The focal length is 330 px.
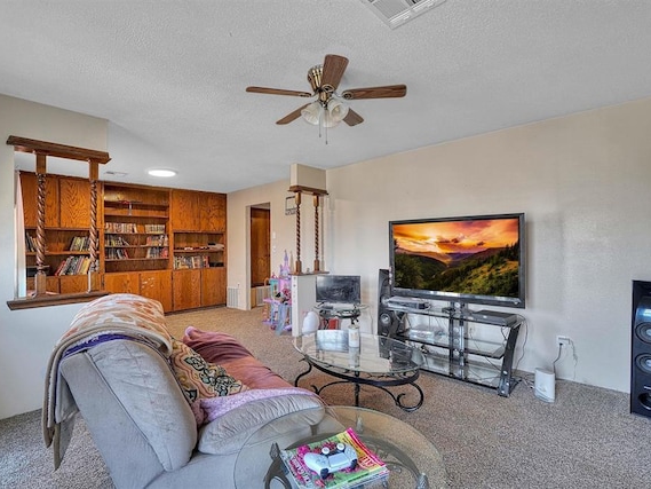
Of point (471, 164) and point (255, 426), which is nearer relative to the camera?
point (255, 426)

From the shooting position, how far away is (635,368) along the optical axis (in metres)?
2.27

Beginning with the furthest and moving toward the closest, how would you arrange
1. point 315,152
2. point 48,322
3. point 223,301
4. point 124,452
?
1. point 223,301
2. point 315,152
3. point 48,322
4. point 124,452

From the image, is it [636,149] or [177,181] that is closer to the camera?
[636,149]

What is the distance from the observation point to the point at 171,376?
1.22m

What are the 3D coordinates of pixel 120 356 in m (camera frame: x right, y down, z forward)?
(-0.70, 0.39, 1.13)

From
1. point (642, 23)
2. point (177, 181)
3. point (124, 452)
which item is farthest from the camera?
point (177, 181)

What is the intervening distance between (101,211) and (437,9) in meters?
5.57

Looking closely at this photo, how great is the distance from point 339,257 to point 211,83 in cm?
287

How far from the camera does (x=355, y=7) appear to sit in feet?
5.04

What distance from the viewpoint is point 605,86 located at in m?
2.32

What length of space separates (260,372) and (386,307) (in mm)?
1960

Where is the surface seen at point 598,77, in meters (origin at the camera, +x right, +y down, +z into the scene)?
(1.83, -1.12, 2.20)

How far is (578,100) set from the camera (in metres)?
2.53

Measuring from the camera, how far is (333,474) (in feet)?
3.57

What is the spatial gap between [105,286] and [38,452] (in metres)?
3.88

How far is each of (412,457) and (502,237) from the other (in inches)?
85.6

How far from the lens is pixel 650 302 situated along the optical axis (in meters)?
2.24

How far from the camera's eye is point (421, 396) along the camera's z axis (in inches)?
97.1

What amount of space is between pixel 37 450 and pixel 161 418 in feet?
4.98

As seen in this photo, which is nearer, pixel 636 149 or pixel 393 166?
pixel 636 149

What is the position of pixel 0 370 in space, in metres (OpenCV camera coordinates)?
(-2.26, 0.88, 2.29)

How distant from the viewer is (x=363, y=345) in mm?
2704
